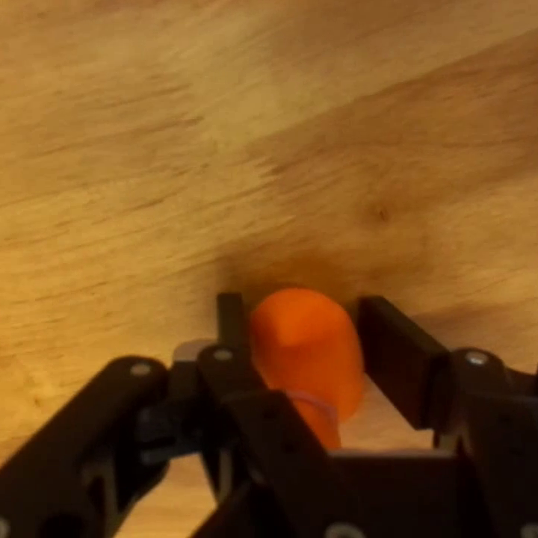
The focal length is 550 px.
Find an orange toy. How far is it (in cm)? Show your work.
Position in the image: (303, 337)
Opposite edges: (263, 301), (358, 404)
Apparent size = sqrt((358 - 263)^2 + (404 - 301)^2) = 140 px
True size: about 3.9 cm
Depth = focal length * true size / apparent size = 550 * 3.9 / 140 = 15.3 cm
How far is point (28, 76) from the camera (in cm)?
14.9
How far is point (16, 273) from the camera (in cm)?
18.1
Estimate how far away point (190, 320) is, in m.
0.179
